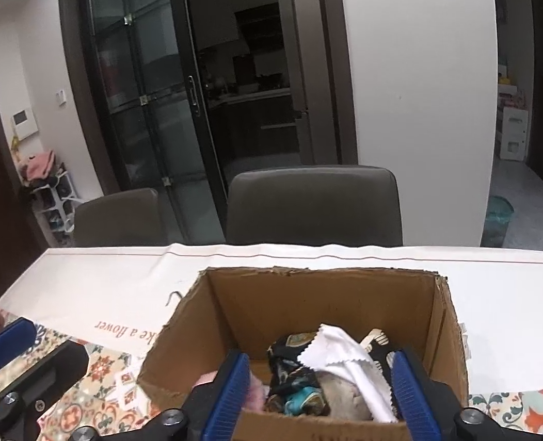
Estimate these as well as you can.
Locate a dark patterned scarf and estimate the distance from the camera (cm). (295,375), 27 centimetres
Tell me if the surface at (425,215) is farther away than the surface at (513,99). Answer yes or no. no
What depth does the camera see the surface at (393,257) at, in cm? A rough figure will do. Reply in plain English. Judging by eye, the surface at (393,257) is 52 centimetres from the camera.
